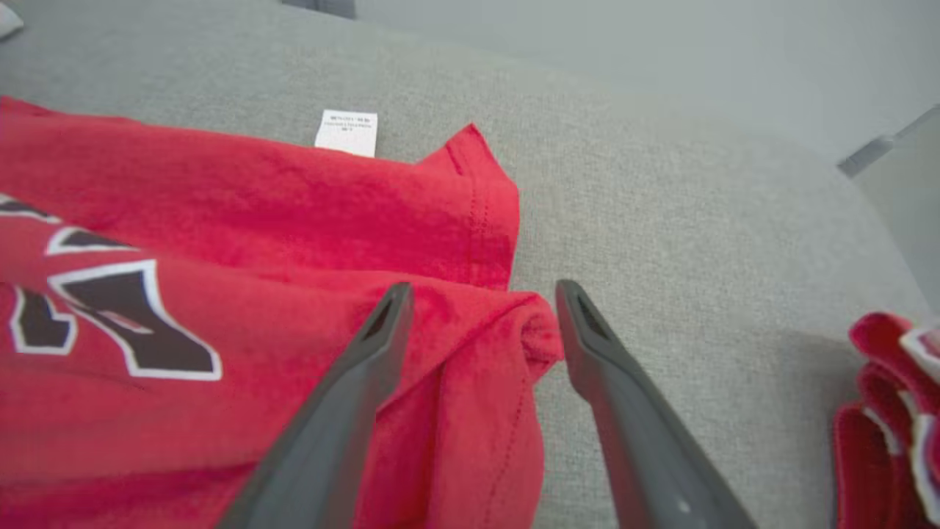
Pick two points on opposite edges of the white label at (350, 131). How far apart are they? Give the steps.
True size: about 2.7 cm
Endpoints: (320, 126), (376, 136)
Size in pixels = sqrt((376 - 320)^2 + (136 - 126)^2) = 57 px
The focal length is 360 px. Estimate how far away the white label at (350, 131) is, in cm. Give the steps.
Distance from the camera = focal length * true size / size in pixels = 360 * 2.7 / 57 = 17.1 cm
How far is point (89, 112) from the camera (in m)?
0.16
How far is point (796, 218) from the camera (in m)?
0.23
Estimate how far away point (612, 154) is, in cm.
21.7
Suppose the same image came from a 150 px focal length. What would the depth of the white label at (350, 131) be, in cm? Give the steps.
Distance from the camera = focal length * true size / size in pixels = 150 * 2.7 / 57 = 7.1 cm
